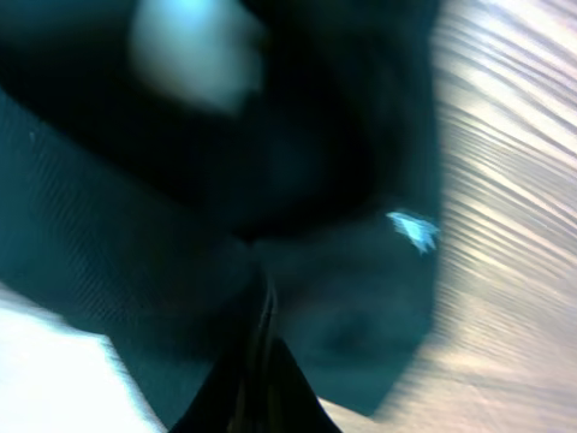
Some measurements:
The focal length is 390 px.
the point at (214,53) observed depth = 16 cm
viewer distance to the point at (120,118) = 16 cm
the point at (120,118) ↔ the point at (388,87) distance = 12 cm
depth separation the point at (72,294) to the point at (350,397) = 5 cm
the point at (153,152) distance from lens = 17 cm
